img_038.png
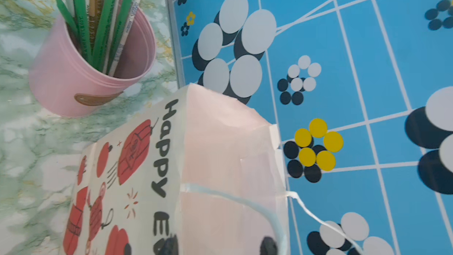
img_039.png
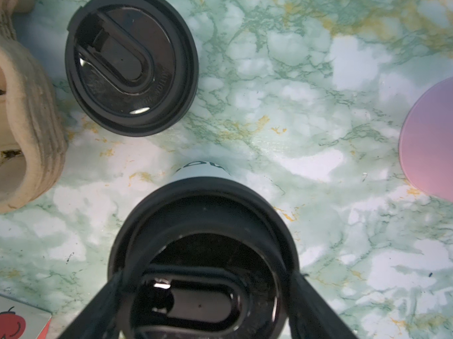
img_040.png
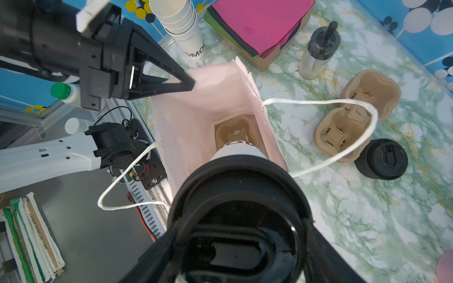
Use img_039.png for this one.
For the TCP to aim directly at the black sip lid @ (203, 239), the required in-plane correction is 1 mm right and 23 mm up.
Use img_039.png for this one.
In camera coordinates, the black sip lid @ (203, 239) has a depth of 84 mm.
